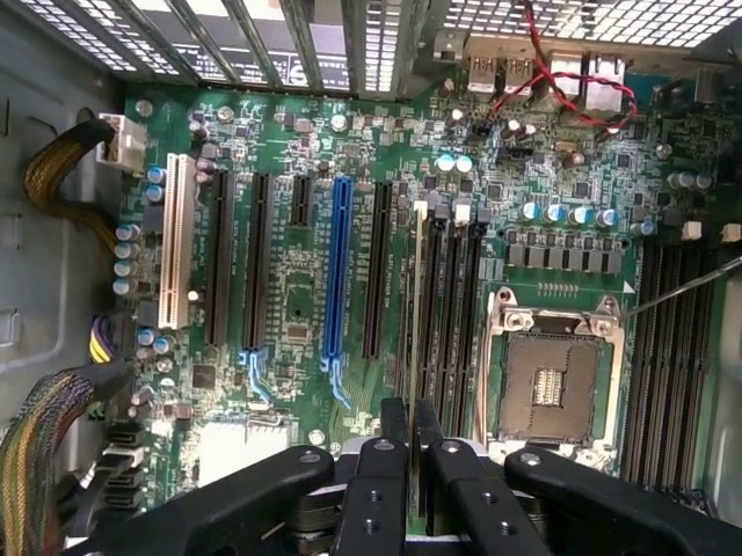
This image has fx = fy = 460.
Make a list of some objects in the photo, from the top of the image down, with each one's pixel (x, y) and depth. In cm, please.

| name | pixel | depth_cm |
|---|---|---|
| multicolored cable bundle | [52, 165] | 16.4 |
| black expansion slot | [302, 189] | 22.4 |
| black expansion slot | [223, 204] | 22.4 |
| white expansion slot | [179, 219] | 21.8 |
| black memory slot | [436, 227] | 22.5 |
| black memory slot | [380, 232] | 22.7 |
| green motherboard | [349, 256] | 23.5 |
| black memory slot | [257, 273] | 22.6 |
| black memory slot | [449, 312] | 23.4 |
| multicolored cable bundle | [102, 350] | 19.9 |
| blue expansion slot | [332, 355] | 22.7 |
| black expansion slot | [670, 359] | 24.0 |
| multicolored cable bundle | [28, 518] | 15.9 |

